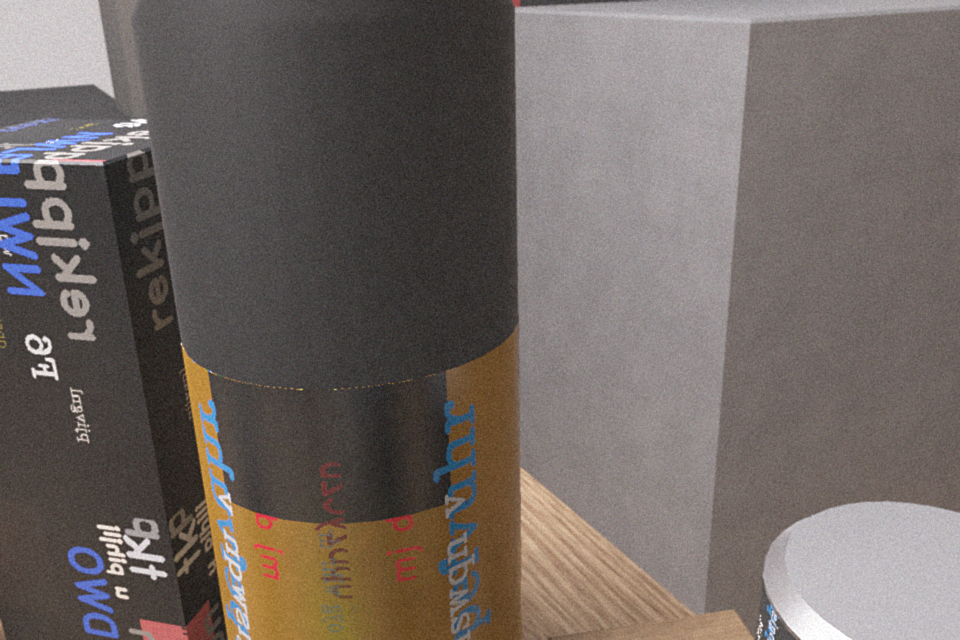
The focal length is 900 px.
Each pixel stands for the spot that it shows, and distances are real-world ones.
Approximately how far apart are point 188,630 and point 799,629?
0.649 ft

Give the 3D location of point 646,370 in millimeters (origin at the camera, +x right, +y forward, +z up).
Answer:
(201, 1089, -61)

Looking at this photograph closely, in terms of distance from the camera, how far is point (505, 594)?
24.7cm

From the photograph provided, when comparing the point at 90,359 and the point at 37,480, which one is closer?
the point at 90,359

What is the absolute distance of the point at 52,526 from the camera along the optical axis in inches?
11.34

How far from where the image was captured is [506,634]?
252 millimetres

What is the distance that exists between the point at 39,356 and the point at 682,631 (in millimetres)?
212

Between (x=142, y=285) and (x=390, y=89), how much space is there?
11.4cm

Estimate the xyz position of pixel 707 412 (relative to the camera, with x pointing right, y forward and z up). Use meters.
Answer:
(0.254, 1.004, -0.103)

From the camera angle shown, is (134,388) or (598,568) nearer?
(134,388)

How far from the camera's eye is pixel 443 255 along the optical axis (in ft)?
0.648

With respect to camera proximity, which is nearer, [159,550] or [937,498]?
[159,550]

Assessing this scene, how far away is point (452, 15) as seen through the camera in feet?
0.598

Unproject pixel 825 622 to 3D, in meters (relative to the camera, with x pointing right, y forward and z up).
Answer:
(0.066, 0.173, -0.058)

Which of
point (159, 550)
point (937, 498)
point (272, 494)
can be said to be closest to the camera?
point (272, 494)

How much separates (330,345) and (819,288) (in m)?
0.907

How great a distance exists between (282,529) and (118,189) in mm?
102

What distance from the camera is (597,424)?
1.210 meters

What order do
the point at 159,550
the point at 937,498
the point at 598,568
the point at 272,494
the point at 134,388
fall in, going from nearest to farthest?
the point at 272,494 → the point at 134,388 → the point at 159,550 → the point at 598,568 → the point at 937,498

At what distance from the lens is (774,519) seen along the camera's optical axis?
1.094 meters

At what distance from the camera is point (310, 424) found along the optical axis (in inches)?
7.98

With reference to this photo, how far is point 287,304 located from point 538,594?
0.733 feet

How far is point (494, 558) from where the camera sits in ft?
0.780
